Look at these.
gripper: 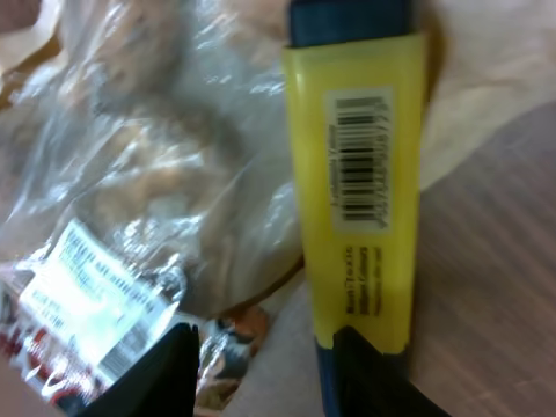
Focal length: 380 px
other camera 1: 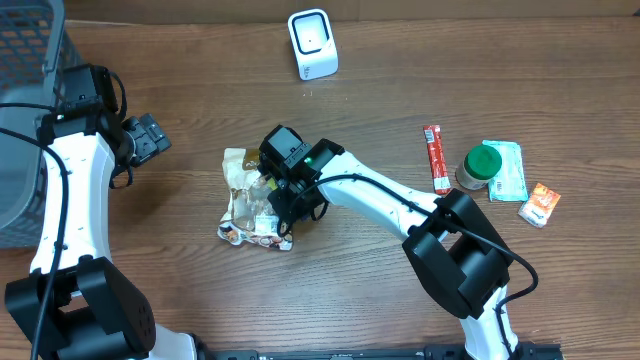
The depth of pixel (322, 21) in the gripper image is 74 mm.
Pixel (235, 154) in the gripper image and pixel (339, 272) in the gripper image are 40 mm apart.
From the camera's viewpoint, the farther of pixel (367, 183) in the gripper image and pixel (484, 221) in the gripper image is pixel (484, 221) in the gripper image.
